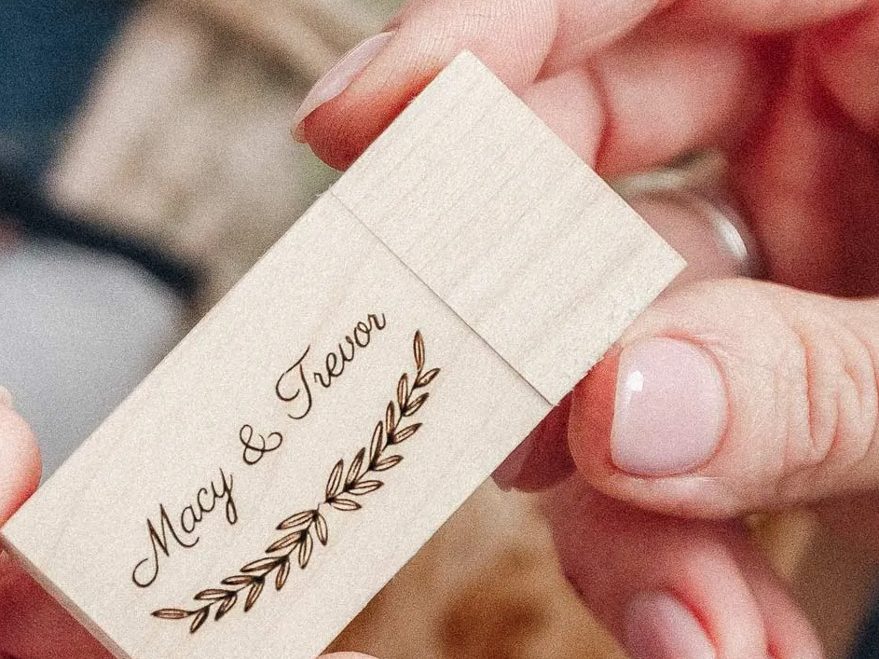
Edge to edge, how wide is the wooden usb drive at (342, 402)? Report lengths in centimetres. 2.7 cm
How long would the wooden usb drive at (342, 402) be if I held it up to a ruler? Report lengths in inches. 2.3 in
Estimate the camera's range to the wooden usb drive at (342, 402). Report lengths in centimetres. 19.7 cm
